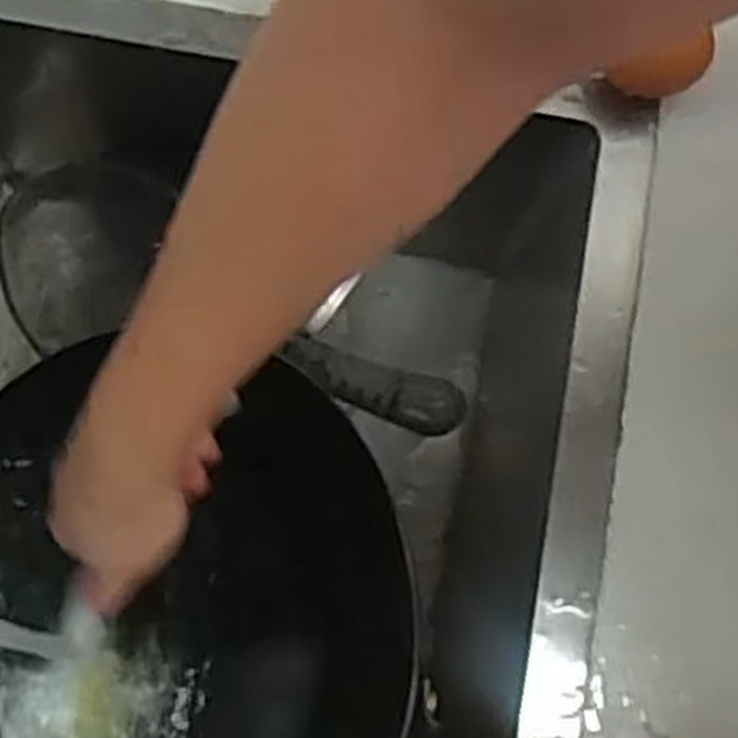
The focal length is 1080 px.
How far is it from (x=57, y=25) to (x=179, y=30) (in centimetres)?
6.2

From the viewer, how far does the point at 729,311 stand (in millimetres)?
509

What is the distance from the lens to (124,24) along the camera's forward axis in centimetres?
52.3

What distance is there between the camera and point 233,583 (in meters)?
0.716

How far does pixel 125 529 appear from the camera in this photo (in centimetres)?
44.5

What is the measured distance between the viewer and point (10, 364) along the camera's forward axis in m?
0.667

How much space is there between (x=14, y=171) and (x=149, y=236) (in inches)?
3.87

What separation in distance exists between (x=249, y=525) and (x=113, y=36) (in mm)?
347

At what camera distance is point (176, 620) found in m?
0.689

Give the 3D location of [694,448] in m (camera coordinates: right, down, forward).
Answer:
(0.140, 0.035, 0.495)

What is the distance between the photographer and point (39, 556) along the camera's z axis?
62.3cm

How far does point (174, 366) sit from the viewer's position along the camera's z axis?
0.383m

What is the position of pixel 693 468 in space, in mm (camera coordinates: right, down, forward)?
(139, 43, 493)

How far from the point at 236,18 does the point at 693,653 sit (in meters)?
0.359

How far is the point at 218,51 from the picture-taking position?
1.711 ft

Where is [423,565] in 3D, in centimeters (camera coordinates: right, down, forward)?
(3.1, 12.0, 66.9)

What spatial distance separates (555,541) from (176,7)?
0.314 m
